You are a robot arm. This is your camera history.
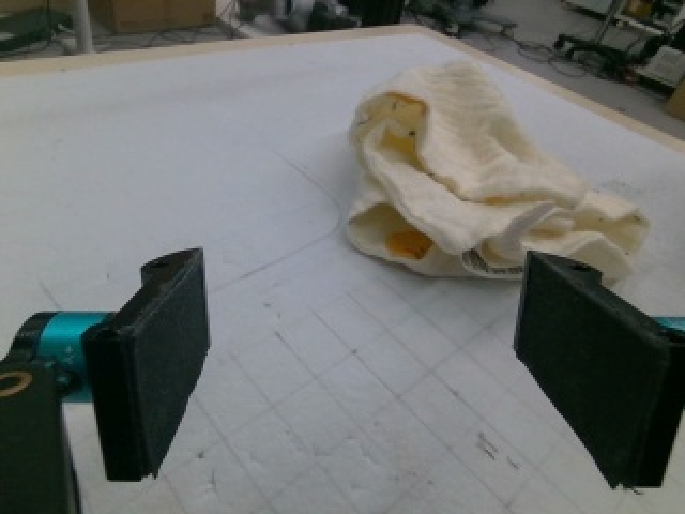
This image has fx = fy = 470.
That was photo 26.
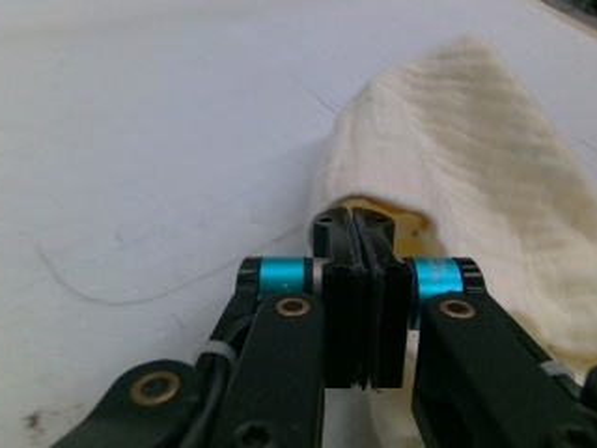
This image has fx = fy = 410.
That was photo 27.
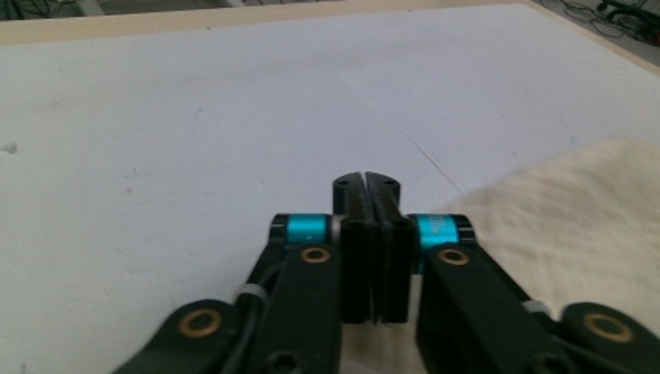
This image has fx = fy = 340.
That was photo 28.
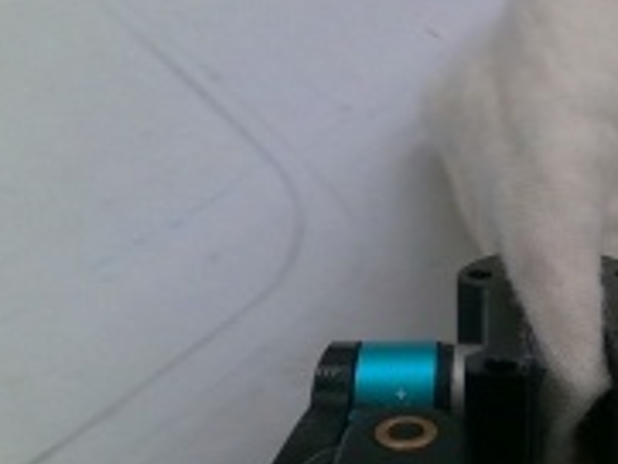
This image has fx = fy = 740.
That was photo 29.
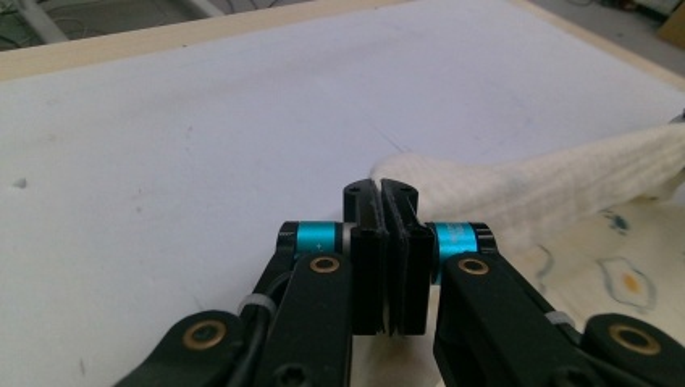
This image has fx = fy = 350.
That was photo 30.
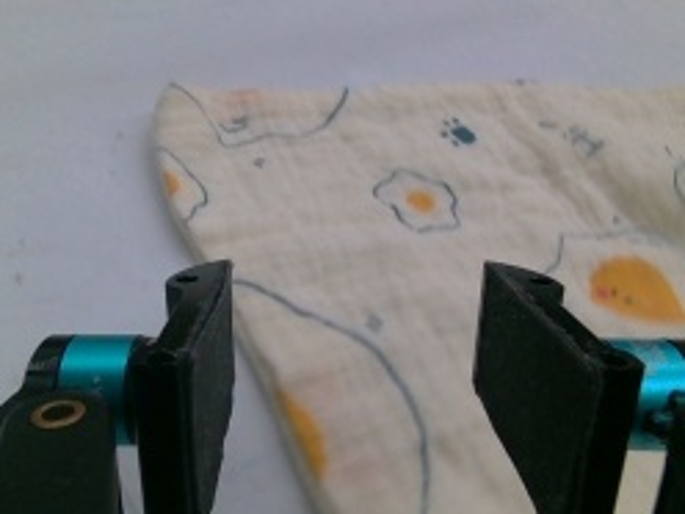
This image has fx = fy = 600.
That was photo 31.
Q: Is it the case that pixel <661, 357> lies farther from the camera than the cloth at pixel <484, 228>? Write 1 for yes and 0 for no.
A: 0
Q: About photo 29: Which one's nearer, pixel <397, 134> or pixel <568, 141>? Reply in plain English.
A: I'd say pixel <568, 141>.
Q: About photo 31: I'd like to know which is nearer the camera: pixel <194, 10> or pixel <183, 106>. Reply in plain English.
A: Going with pixel <183, 106>.
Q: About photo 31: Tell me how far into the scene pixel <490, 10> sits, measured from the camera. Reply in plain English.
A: About 12.6in.
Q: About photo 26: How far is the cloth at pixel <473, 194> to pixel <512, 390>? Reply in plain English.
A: Best guess: 3.8in.
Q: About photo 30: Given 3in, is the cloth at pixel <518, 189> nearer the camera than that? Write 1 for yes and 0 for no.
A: 0
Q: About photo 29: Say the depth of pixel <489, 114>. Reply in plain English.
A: About 4.8in.
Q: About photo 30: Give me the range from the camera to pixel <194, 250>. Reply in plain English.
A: 6.4in, roughly.
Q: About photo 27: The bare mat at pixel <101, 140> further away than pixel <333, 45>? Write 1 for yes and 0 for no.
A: 0
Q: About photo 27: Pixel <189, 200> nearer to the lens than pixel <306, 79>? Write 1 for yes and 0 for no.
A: 1
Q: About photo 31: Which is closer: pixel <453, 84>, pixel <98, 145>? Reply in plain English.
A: That's pixel <98, 145>.
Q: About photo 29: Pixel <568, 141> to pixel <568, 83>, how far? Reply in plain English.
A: Best guess: 0.7in.
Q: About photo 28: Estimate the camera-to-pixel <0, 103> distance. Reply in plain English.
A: Roughly 6.6in from the viewpoint.
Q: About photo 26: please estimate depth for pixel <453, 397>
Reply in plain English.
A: Roughly 6.9in.
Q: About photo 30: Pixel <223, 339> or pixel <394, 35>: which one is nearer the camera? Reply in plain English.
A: Pixel <223, 339> is in front.
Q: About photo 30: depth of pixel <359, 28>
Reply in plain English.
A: Estimated at 13.1in.
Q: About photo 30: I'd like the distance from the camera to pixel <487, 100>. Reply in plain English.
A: 11.2in, roughly.
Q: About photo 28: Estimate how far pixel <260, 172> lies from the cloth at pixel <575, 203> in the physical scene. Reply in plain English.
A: Close to 7.0in.
